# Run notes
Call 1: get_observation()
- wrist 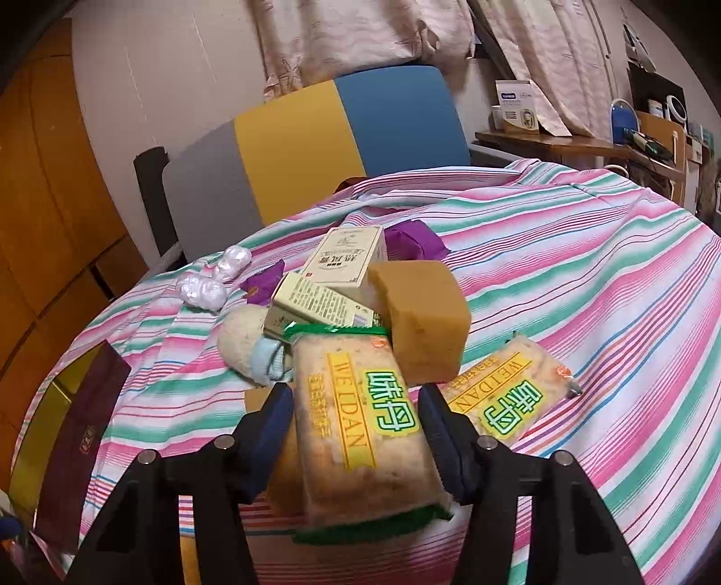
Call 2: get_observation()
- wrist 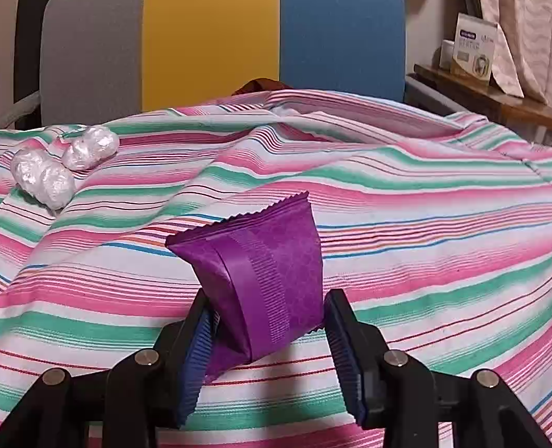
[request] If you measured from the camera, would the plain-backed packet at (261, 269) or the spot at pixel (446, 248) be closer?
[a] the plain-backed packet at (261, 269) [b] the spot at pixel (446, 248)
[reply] a
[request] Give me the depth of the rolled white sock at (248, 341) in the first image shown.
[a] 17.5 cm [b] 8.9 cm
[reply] a
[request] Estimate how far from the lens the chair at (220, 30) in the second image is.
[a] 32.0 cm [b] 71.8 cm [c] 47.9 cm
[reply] b
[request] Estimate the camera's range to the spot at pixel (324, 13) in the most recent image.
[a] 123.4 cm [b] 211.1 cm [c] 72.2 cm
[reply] c
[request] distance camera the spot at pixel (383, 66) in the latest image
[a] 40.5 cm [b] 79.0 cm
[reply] b
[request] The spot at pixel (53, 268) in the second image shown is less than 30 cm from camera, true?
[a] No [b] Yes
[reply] b
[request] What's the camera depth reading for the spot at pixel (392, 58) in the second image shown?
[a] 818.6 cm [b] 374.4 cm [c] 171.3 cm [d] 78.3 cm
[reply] d
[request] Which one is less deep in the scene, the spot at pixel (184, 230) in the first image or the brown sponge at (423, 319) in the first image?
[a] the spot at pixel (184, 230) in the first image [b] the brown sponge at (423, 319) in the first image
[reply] b
